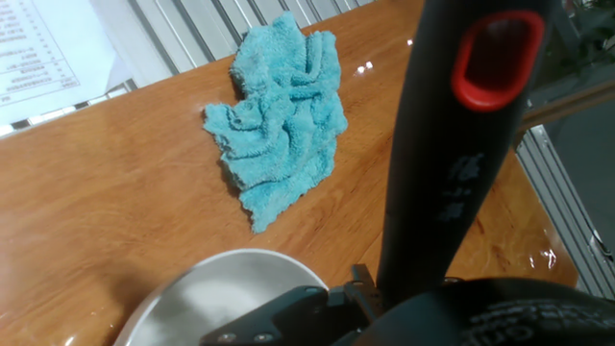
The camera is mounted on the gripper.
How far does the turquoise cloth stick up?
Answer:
3.9 centimeters
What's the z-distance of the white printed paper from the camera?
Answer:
34.3 centimeters
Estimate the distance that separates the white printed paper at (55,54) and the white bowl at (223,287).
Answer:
22.7 centimeters
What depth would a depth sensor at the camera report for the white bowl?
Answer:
34.7 centimeters
